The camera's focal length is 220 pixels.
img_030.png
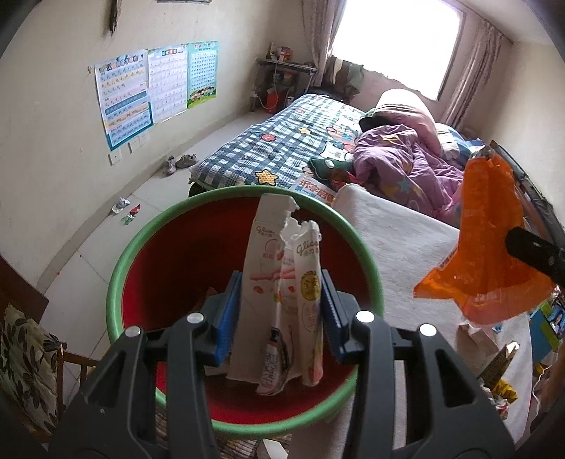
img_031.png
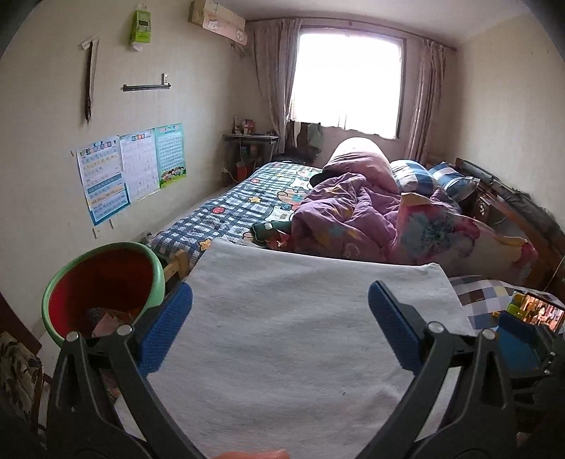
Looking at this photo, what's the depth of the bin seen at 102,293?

32.5 centimetres

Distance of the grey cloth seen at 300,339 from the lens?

27.3 centimetres

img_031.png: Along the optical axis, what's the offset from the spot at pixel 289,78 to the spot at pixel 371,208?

-134.2 centimetres

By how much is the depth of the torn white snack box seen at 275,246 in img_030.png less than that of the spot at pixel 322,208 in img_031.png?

90.1 centimetres

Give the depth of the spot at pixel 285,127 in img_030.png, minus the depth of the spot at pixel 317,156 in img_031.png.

-161.7 centimetres

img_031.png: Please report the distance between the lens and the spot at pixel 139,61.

109.5 centimetres

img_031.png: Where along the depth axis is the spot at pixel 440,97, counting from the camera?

188.0 centimetres

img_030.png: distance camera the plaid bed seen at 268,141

108.6 centimetres

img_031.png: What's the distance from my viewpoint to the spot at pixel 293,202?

149.9 centimetres

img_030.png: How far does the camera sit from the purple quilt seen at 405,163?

94.5 centimetres

